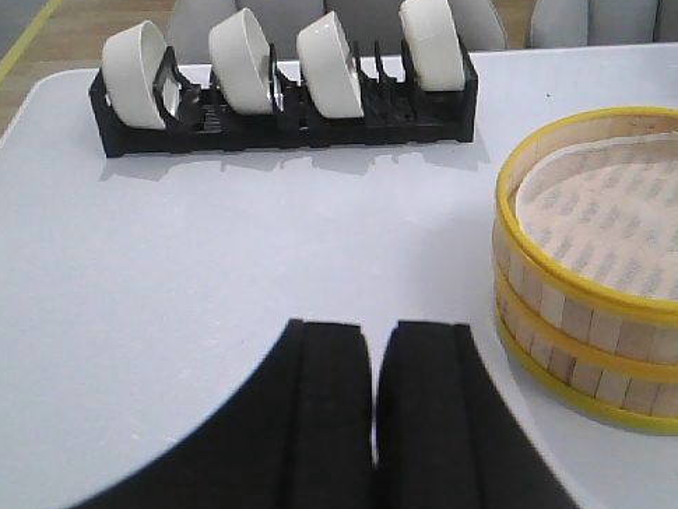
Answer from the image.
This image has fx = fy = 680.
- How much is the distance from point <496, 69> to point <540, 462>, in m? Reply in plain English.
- The straight-line distance between point <496, 69> and point <540, 462> is 0.865 meters.
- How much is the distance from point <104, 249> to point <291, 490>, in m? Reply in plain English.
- The straight-line distance between point <104, 249> and point <291, 490> is 0.594 meters.
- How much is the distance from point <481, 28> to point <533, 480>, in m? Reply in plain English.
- The straight-line distance between point <481, 28> and point <533, 480> is 0.941 meters.
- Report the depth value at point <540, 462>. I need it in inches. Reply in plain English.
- The range from the camera to point <540, 462> is 3.2 inches.
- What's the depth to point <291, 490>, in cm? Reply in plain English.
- Point <291, 490> has a depth from the camera of 7.8 centimeters.
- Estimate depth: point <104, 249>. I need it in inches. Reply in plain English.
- Point <104, 249> is at a depth of 25.0 inches.
